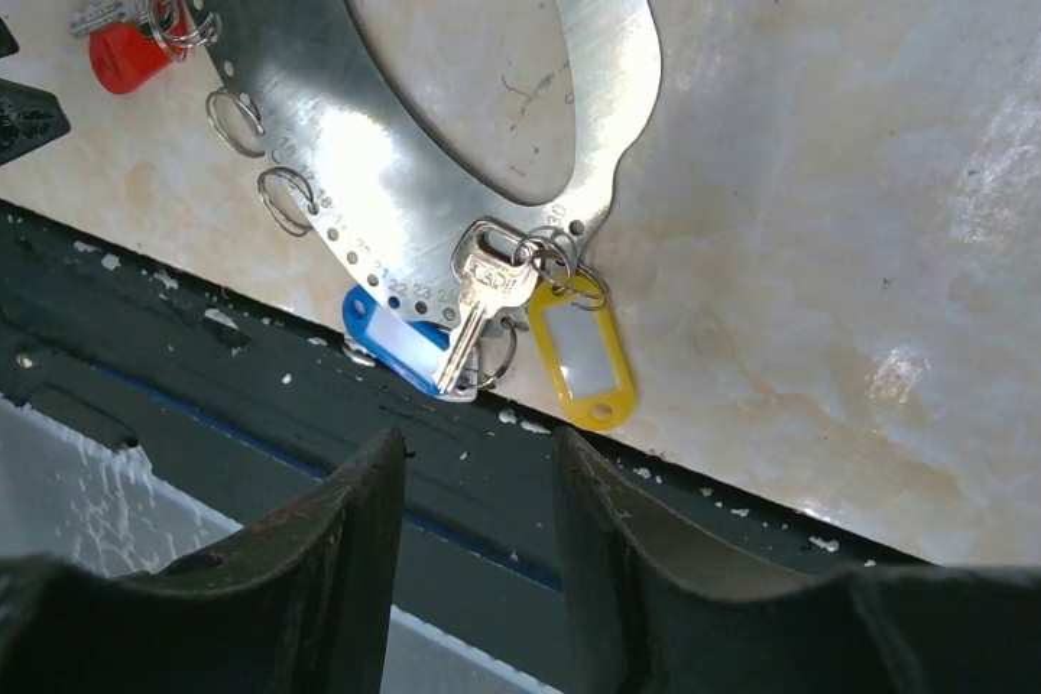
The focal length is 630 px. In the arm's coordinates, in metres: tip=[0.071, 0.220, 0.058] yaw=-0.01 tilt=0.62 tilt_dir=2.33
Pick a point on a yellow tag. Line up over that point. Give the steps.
Yellow tag: at (573, 331)
Where the gripper would land: (548, 362)
Offset right in the picture: about 0.006 m
Offset up in the picture: about 0.011 m
Picture right, in the arm's axes = (cos(yaw), sin(yaw)) = (cos(-0.01), sin(-0.01)) = (1.000, -0.010)
Picture up, in the arm's axes = (-sin(yaw), cos(yaw)) = (0.010, 1.000)
Move = offset right * picture right + offset up * picture up = 0.006 * (1.000, -0.010) + 0.011 * (0.010, 1.000) = (0.006, 0.011) m
New position = tip + move = (0.071, 0.220) + (0.006, 0.011) = (0.077, 0.231) m
Length of the move = sqrt(0.006^2 + 0.011^2) = 0.013 m
Lined up already (within 0.02 m)? 0.013 < 0.02, so yes
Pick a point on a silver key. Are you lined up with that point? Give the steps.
Silver key: at (496, 282)
Where the gripper would land: (548, 362)
Offset right in the picture: about -0.016 m
Offset up in the picture: about 0.023 m
Picture right, in the arm's axes = (cos(yaw), sin(yaw)) = (cos(-0.01), sin(-0.01)) = (1.000, -0.010)
Picture up, in the arm's axes = (-sin(yaw), cos(yaw)) = (0.010, 1.000)
Move = offset right * picture right + offset up * picture up = -0.016 * (1.000, -0.010) + 0.023 * (0.010, 1.000) = (-0.016, 0.023) m
New position = tip + move = (0.071, 0.220) + (-0.016, 0.023) = (0.055, 0.243) m
Length of the move = sqrt((-0.016)^2 + 0.023^2) = 0.028 m
Lined up (within 0.02 m)? 0.028 >= 0.02, so no
